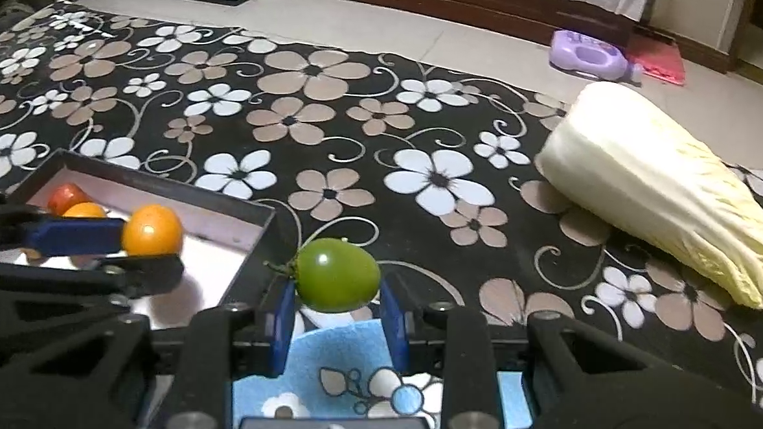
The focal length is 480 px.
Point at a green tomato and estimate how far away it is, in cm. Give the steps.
Pixel: (339, 278)
Opposite edges: (336, 239), (336, 312)
Apparent size = 312 - 239 = 73 px
True size ≈ 2.3 cm
Depth = focal length × true size / apparent size = 480 × 2.3 / 73 = 15.1 cm
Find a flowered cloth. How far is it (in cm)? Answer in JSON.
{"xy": [392, 155], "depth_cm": 35.8}
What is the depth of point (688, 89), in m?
1.398
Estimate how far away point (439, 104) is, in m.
0.414
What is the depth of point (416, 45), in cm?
154.9
